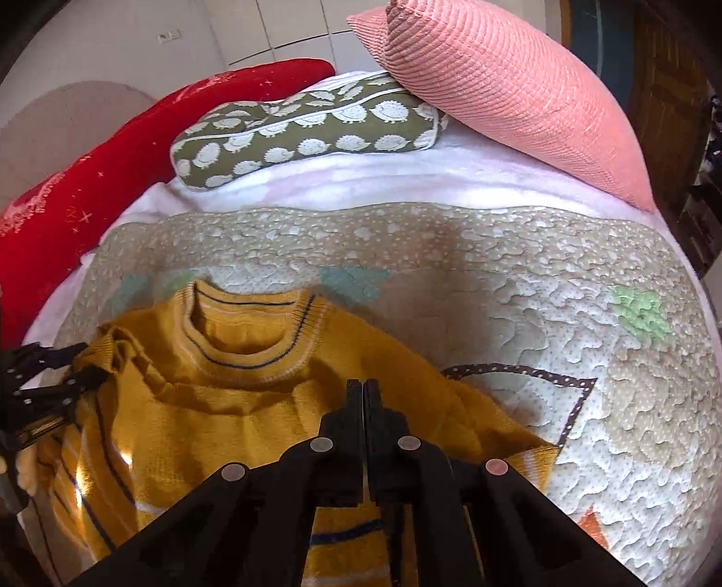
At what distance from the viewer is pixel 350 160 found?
0.34 meters

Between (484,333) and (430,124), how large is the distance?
0.28 m

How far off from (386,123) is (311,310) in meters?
0.27

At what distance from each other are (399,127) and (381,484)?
358 mm

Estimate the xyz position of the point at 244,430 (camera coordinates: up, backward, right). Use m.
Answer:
(-0.073, -0.129, -0.062)

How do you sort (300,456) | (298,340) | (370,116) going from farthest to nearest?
(370,116) > (298,340) > (300,456)

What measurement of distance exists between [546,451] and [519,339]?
2.95 inches

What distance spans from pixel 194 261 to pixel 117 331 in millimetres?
111

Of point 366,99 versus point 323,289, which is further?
point 366,99

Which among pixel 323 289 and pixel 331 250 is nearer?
pixel 323 289

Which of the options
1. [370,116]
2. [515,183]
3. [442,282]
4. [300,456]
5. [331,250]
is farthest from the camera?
[370,116]

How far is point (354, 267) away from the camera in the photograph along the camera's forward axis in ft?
0.71

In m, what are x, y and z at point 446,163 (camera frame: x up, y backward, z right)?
(0.162, -0.312, 0.106)

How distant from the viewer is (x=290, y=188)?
31.6 cm

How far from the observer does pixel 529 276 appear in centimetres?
18.6

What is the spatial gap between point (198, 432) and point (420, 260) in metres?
0.19

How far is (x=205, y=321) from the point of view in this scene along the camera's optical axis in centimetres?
20.2

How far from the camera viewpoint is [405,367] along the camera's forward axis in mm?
142

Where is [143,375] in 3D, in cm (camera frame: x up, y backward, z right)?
(-5.8, -16.0, -16.3)

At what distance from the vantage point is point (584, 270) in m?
0.18

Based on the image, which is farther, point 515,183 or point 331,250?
point 515,183

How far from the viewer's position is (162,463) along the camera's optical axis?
0.11m

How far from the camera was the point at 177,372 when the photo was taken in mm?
174
